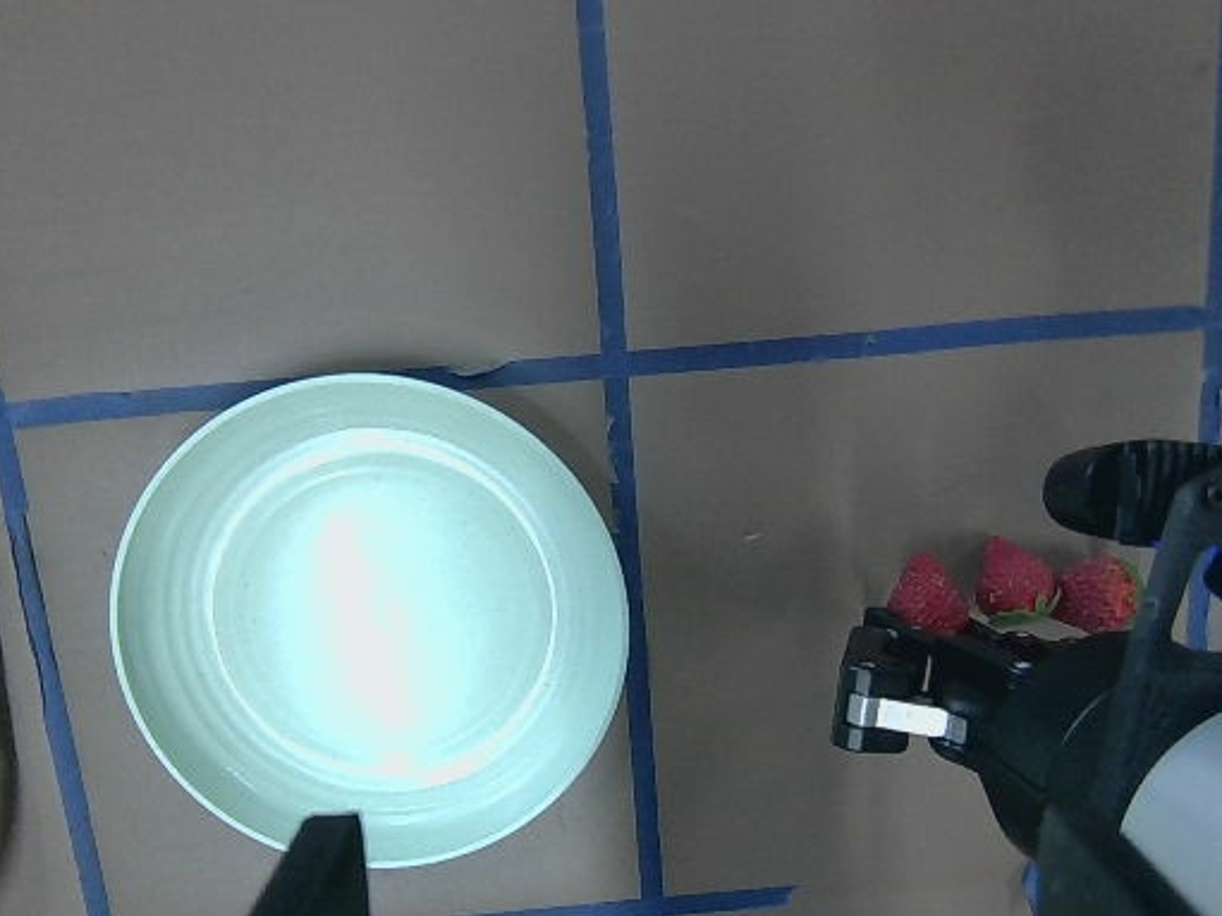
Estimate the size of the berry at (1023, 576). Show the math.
Physical size ≈ 2.7 cm
Edge pixels: (981, 576), (1053, 576)
Size in pixels = 1053 - 981 = 72 px
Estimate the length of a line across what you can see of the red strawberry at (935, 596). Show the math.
Physical size ≈ 3.0 cm
Edge pixels: (899, 579), (968, 613)
Size in pixels = sqrt((968 - 899)^2 + (613 - 579)^2) = 77 px
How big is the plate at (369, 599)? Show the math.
Physical size ≈ 19.7 cm
Edge pixels: (111, 620), (625, 620)
Size in pixels = 625 - 111 = 514 px
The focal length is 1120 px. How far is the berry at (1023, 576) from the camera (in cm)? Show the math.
Depth = focal length * physical size / size in pixels = 1120 * 2.7 / 72 = 42.0 cm
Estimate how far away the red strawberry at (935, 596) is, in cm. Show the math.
Depth = focal length * physical size / size in pixels = 1120 * 3.0 / 77 = 43.6 cm
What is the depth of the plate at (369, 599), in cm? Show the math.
Depth = focal length * physical size / size in pixels = 1120 * 19.7 / 514 = 42.9 cm
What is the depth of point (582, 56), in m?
0.405
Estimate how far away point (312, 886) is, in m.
0.123
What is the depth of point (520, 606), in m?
0.448
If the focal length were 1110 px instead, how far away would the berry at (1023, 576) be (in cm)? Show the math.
Depth = focal length * physical size / size in pixels = 1110 * 2.7 / 72 = 41.6 cm
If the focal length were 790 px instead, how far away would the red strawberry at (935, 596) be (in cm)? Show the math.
Depth = focal length * physical size / size in pixels = 790 * 3.0 / 77 = 30.8 cm
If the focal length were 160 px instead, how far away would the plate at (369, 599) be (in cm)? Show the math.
Depth = focal length * physical size / size in pixels = 160 * 19.7 / 514 = 6.1 cm
